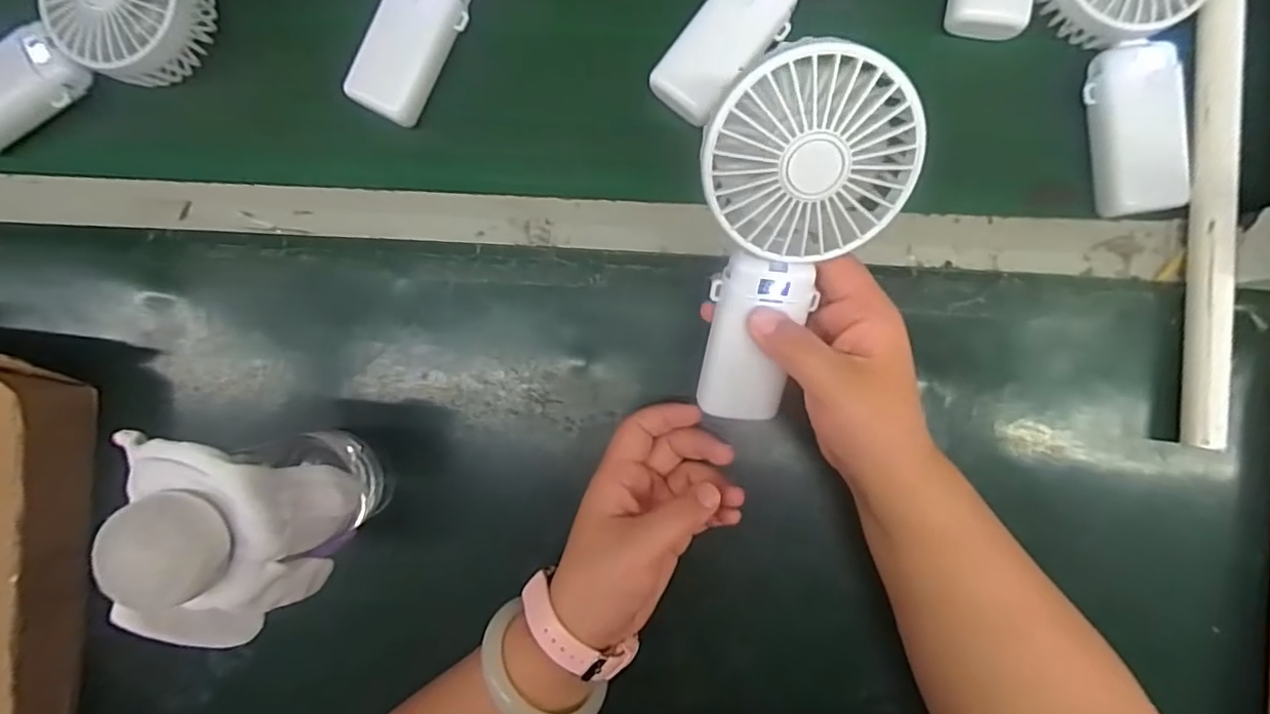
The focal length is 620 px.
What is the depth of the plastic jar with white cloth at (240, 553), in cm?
30.7
